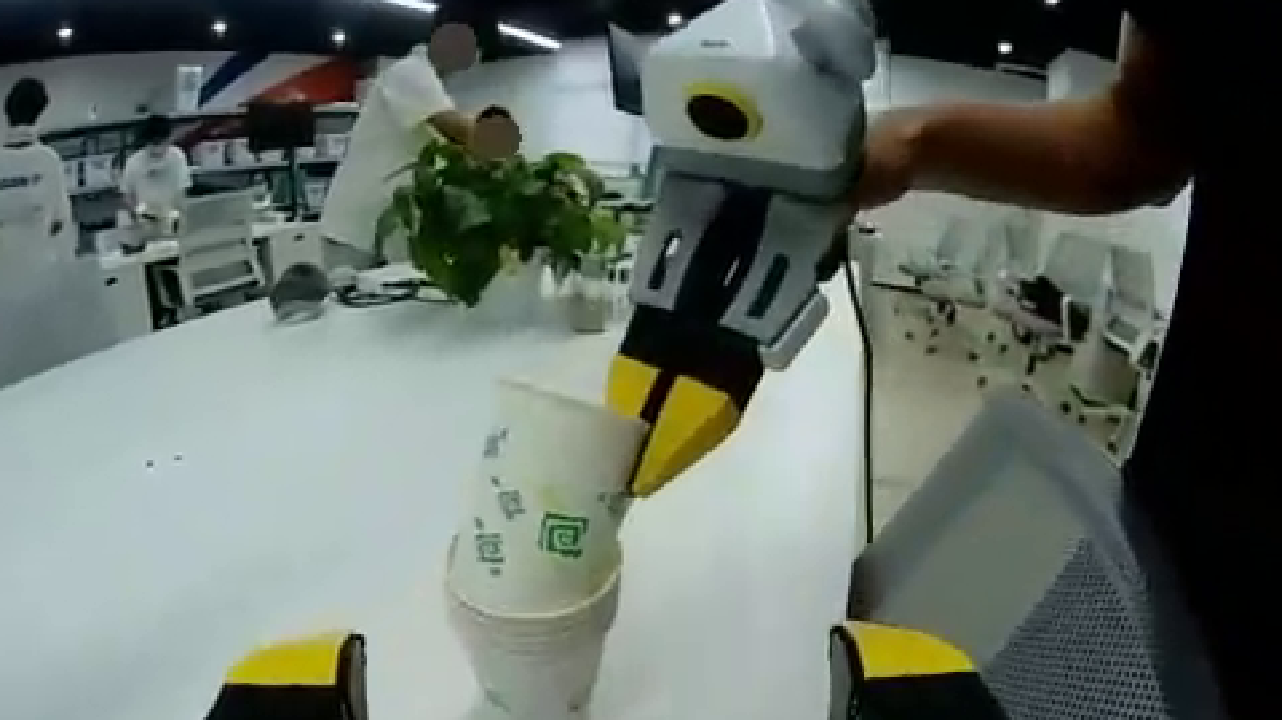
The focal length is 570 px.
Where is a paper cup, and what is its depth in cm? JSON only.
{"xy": [536, 544], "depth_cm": 19.7}
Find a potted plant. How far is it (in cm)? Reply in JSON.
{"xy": [483, 223], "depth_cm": 78.4}
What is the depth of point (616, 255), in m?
0.937
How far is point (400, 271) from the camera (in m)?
1.391
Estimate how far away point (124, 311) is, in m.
1.982
